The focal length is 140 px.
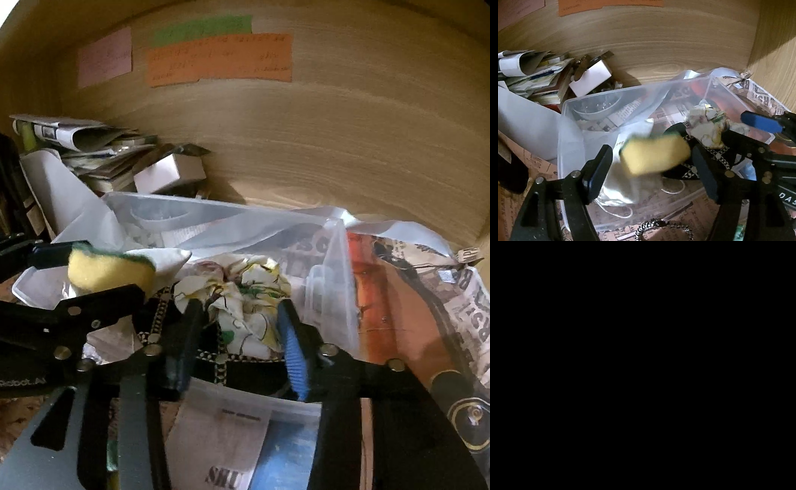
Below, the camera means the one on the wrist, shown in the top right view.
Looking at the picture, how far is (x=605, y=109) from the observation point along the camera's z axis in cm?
22.2

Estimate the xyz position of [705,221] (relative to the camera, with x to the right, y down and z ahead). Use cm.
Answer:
(7.2, 13.2, 12.6)

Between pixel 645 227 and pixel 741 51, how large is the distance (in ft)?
1.58

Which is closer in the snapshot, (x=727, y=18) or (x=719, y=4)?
(x=719, y=4)

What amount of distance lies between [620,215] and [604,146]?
3.67 inches

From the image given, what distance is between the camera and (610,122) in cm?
23.2

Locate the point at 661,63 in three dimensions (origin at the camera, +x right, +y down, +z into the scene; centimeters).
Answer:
(3.4, -13.2, 29.8)

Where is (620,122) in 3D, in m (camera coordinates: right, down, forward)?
(-0.045, 0.004, 0.236)

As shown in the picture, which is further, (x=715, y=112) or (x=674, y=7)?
(x=674, y=7)

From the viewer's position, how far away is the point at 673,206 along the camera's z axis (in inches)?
5.76

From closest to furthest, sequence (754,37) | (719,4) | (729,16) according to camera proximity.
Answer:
(719,4)
(729,16)
(754,37)

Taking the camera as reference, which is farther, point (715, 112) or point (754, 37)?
point (754, 37)

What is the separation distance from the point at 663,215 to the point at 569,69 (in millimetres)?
265

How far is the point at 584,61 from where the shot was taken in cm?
19.4

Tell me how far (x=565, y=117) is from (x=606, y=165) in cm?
9.3

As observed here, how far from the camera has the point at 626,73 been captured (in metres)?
0.29

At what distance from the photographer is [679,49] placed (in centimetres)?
28.1

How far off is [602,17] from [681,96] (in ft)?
0.74

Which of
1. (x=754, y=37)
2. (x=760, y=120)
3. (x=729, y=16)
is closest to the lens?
(x=760, y=120)

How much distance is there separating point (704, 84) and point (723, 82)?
7.80 inches

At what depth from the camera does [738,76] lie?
14.09 inches

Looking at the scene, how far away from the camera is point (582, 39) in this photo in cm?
21.3

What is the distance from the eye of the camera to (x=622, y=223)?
0.13 metres
